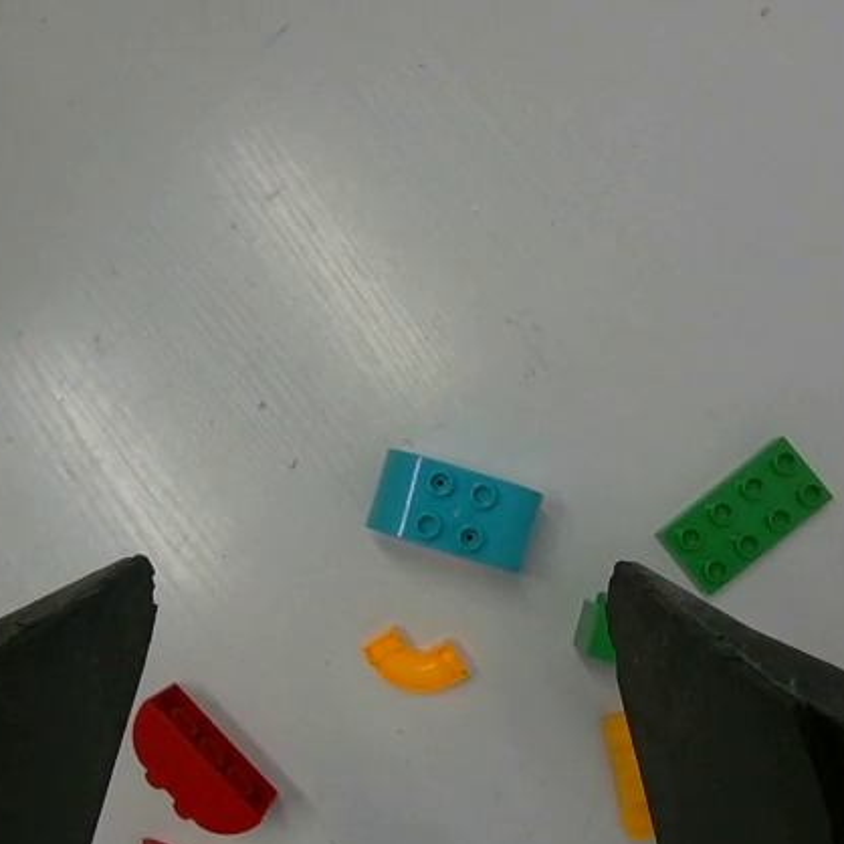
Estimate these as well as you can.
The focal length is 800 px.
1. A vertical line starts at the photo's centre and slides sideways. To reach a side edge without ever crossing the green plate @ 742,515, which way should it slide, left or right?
left
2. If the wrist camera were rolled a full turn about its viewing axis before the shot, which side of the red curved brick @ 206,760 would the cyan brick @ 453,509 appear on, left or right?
right
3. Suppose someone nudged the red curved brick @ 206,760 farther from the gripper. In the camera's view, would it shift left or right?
left
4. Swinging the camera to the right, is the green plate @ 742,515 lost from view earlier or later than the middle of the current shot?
later
